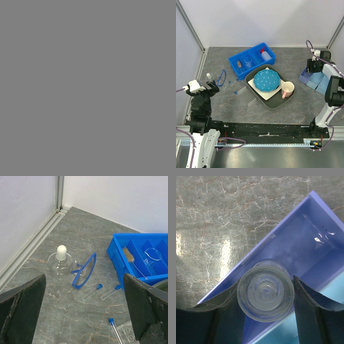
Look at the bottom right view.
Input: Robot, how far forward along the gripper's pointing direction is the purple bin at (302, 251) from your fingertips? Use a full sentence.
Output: Projected onto the approach axis, the distance from the fingertips to the purple bin at (302, 251) comes to 2.2 inches.
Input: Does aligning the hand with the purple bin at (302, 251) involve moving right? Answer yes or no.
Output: yes
